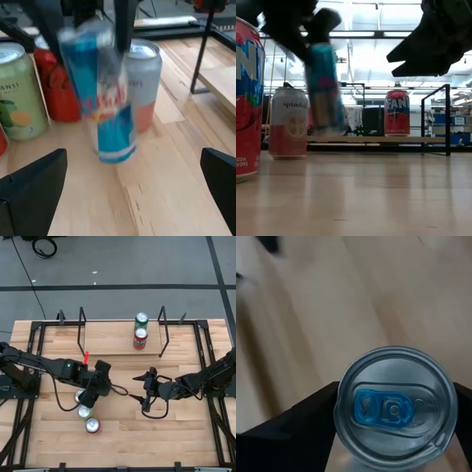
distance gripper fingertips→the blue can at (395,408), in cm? 2.4 centimetres
